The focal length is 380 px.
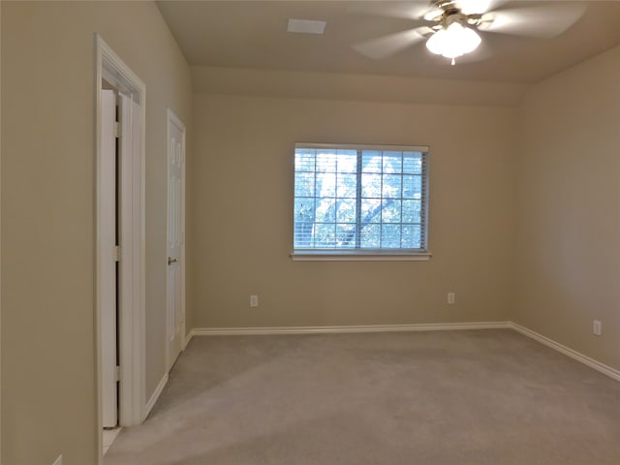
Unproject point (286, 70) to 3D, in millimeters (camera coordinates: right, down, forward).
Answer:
(-229, -1567, 3652)

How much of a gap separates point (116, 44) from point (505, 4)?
234cm

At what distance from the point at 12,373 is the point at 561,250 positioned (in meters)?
4.20

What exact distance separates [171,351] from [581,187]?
12.7 feet

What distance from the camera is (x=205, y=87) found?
12.6 ft

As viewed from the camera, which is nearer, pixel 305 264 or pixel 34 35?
pixel 34 35

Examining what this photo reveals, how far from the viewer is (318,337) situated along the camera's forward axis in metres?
3.97

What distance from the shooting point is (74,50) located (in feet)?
4.77

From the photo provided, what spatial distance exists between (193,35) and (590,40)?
3.11m

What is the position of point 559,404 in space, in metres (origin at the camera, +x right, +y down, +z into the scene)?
(1.71, 1.18, 2.59)

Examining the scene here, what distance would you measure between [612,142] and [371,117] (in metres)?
2.15

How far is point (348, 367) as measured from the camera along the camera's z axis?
3191mm

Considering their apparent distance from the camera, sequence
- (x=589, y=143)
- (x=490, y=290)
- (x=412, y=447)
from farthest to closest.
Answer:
(x=490, y=290), (x=589, y=143), (x=412, y=447)

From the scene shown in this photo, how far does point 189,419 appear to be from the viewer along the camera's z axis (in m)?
2.35

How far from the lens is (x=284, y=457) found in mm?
2006

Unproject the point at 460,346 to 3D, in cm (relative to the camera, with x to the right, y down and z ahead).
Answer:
(150, 113, 376)

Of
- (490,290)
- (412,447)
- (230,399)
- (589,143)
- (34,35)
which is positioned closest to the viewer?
(34,35)

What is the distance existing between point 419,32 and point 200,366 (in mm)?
3124

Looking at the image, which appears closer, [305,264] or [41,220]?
[41,220]

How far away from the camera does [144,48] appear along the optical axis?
7.58ft

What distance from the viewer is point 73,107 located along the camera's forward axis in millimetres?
1449

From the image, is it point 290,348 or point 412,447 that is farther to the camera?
point 290,348

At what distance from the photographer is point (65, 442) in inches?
57.0
